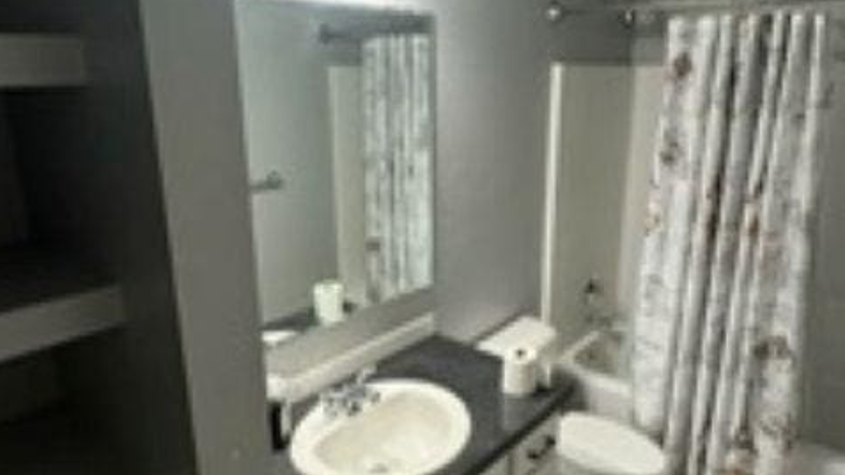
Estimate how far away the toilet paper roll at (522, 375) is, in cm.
171.3
